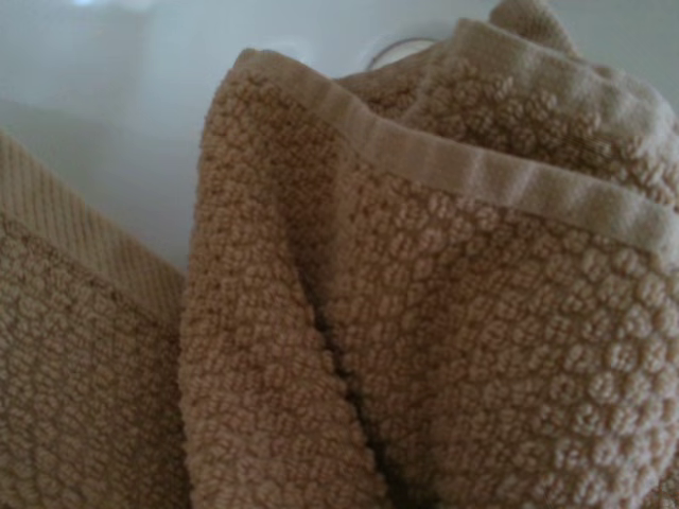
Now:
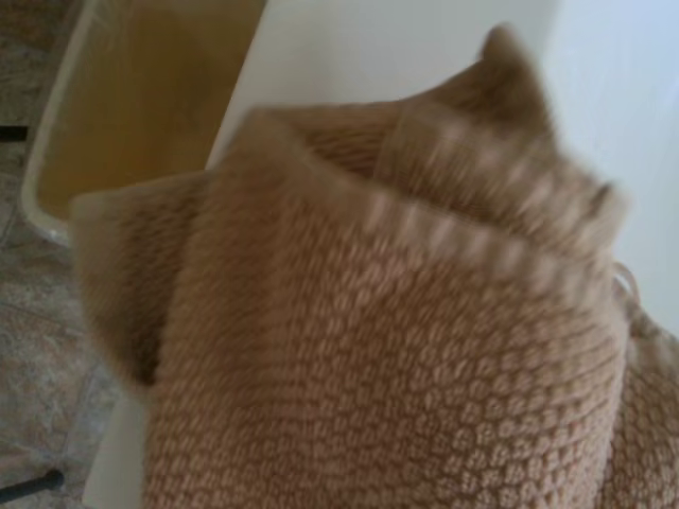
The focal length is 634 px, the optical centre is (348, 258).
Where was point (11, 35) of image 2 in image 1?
out of view
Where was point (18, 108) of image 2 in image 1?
out of view
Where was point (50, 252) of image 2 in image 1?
out of view
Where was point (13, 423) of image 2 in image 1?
out of view
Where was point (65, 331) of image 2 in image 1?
out of view
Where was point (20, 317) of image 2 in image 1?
out of view
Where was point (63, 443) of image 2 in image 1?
out of view
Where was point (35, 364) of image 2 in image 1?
out of view
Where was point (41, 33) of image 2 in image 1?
out of view
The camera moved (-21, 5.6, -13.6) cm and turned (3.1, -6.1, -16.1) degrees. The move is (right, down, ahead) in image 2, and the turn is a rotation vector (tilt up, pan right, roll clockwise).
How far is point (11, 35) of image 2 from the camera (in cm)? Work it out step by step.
Same point in image 1: out of view, so can't triangulate
Depth ~ 102.3 cm
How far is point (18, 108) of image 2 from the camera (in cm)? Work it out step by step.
Same point in image 1: out of view, so can't triangulate
Depth ~ 102.3 cm
